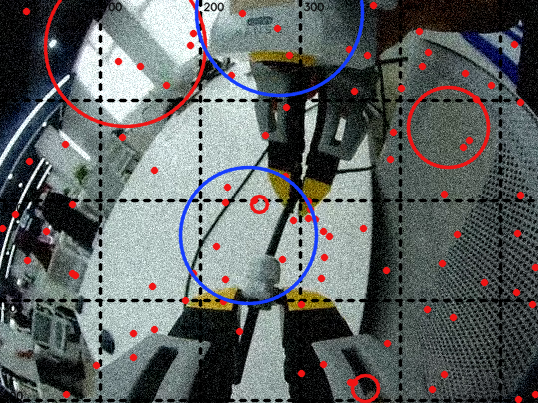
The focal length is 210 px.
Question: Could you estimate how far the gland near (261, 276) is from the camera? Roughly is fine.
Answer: Roughly 11cm from the viewpoint.

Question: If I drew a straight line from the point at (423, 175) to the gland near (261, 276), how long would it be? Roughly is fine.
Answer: Just about 20cm.

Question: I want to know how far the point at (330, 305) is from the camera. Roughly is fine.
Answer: Maybe 8cm.

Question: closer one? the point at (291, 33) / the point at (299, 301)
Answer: The nearer one is the point at (291, 33).

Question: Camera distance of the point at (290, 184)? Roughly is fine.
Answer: About 16cm from the camera.

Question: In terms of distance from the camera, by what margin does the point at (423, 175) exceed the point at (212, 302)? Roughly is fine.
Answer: The point at (423, 175) sits 10cm further back.

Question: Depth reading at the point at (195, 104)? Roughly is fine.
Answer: Maybe 107cm.

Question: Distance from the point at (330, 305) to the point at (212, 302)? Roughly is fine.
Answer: The distance is about 5cm.

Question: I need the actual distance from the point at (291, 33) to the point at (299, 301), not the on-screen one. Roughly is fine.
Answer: Roughly 10cm.

